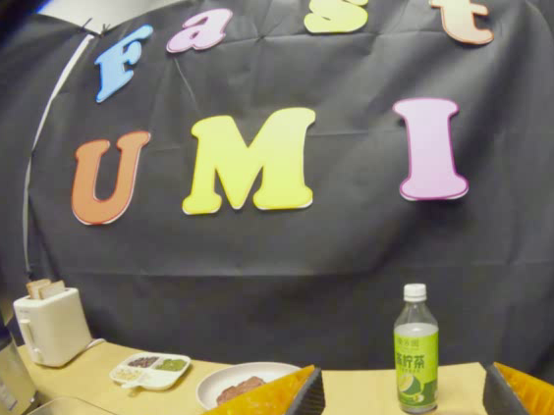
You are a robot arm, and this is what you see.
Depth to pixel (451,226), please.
632 millimeters
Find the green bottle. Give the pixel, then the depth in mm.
(416,351), 325 millimeters
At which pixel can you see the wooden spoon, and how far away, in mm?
I can't answer that: there isn't a wooden spoon in the photo.
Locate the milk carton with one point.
I can't find the milk carton in this picture.
